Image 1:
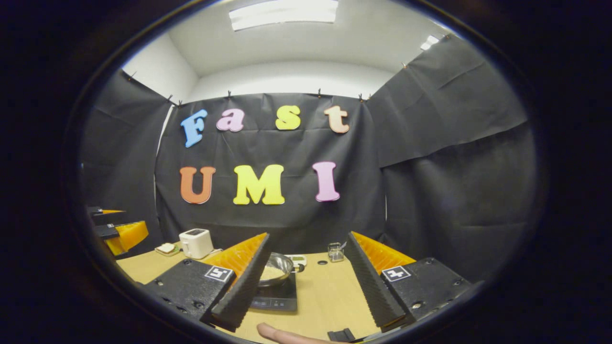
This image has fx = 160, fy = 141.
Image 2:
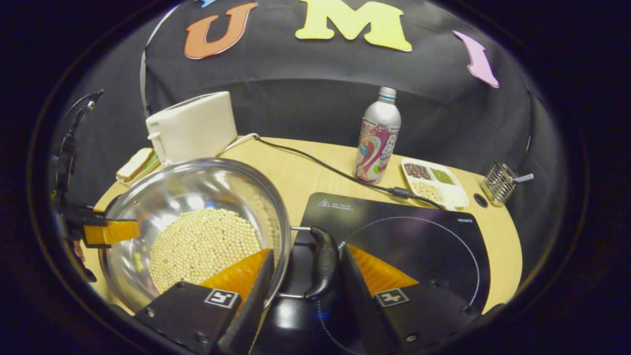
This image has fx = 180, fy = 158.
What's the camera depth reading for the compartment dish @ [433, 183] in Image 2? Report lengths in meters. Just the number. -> 0.316
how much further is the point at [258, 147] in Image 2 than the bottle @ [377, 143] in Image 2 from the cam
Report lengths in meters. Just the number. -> 0.146
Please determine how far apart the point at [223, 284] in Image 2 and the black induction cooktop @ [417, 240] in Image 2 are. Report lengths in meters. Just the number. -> 0.196
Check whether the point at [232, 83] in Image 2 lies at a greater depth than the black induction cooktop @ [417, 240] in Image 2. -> yes
